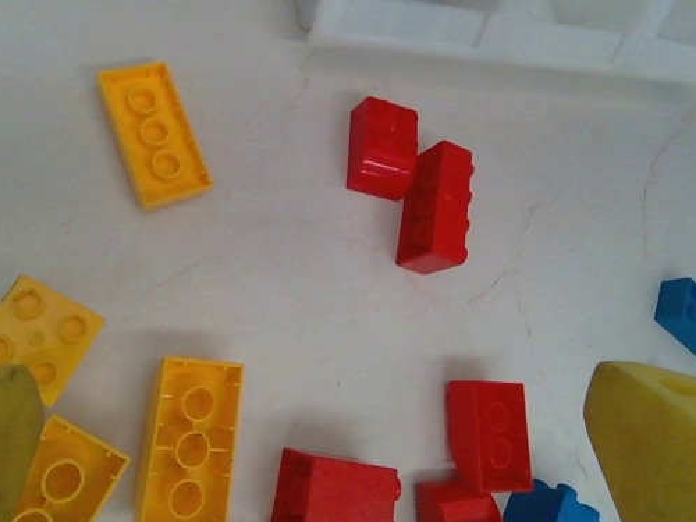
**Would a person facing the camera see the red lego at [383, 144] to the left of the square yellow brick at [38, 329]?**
yes

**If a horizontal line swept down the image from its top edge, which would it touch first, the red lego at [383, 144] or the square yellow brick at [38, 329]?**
the red lego

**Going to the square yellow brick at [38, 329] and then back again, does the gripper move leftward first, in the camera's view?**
yes

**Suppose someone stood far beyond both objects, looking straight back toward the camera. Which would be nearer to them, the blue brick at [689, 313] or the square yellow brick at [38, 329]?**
the blue brick

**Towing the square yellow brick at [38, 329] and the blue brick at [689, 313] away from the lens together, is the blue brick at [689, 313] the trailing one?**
no

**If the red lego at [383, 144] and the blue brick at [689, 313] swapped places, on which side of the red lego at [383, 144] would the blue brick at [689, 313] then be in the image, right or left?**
left

